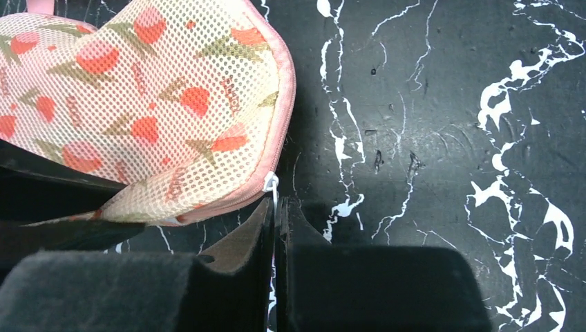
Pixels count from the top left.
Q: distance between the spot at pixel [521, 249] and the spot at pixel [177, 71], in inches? It comes to 8.9 in.
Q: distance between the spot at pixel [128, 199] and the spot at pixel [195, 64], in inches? It comes to 3.4 in.
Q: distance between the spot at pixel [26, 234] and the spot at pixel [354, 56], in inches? It comes to 7.5 in.
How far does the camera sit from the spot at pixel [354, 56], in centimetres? Roughly 19.3 cm from the viewpoint.
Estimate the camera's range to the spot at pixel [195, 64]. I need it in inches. The camera is 7.1 in from the spot at pixel [195, 64].
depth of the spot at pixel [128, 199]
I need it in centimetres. About 16.0 cm from the camera.
